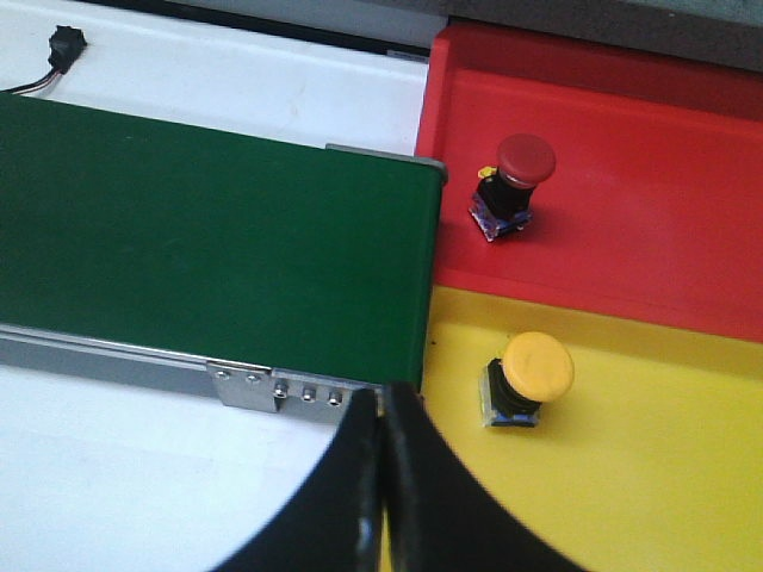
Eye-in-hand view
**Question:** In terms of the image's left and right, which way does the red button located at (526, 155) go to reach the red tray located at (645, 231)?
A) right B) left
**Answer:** A) right

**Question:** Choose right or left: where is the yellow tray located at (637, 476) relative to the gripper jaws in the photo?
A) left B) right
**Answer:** B) right

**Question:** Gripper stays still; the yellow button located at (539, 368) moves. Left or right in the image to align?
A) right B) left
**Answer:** B) left

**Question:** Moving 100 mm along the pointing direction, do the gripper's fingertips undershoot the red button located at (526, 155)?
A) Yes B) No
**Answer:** A) Yes

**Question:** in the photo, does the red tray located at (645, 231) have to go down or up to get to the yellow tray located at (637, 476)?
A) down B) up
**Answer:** A) down

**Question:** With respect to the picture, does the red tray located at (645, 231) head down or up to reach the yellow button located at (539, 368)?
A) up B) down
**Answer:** B) down

